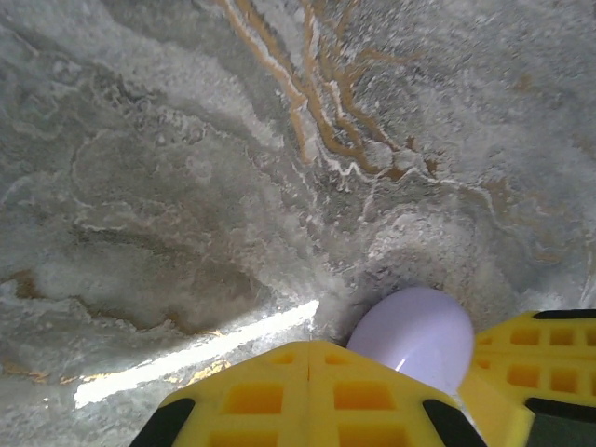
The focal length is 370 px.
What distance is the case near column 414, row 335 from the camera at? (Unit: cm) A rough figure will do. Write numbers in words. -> eleven centimetres
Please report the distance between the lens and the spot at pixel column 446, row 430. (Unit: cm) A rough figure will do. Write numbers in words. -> five centimetres
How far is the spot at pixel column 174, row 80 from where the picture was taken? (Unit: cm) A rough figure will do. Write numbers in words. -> eight centimetres
